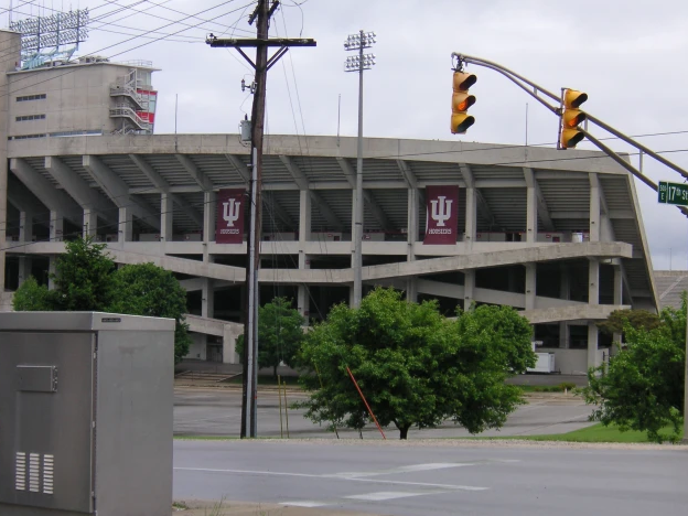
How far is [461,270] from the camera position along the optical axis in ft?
220

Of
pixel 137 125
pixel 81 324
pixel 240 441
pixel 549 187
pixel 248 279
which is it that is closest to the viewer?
pixel 81 324

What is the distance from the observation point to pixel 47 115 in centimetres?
7636

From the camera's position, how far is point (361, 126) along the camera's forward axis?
5867 centimetres

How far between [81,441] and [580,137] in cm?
1353

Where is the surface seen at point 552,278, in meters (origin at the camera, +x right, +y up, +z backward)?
(15.78, -1.54, -75.69)

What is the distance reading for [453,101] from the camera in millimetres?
17125

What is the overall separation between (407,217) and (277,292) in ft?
41.2

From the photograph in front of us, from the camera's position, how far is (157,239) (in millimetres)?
78407

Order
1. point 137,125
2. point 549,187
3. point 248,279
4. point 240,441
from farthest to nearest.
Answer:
point 137,125 → point 549,187 → point 248,279 → point 240,441

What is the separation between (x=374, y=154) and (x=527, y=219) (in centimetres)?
1108

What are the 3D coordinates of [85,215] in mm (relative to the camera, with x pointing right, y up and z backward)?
(-19857, 3260, -76383)

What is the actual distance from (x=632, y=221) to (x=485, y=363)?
40218 millimetres

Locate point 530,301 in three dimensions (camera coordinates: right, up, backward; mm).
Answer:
(12268, -2858, -65770)

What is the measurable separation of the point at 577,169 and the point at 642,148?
4233cm

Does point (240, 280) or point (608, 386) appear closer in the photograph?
point (608, 386)

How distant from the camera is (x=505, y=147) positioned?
61994 millimetres

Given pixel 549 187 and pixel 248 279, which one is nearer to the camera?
pixel 248 279

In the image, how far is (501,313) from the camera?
5487 cm

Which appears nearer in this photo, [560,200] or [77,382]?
[77,382]

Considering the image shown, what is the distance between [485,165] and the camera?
63.5m

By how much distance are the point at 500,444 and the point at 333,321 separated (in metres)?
12.8

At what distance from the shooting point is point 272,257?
73.7 meters
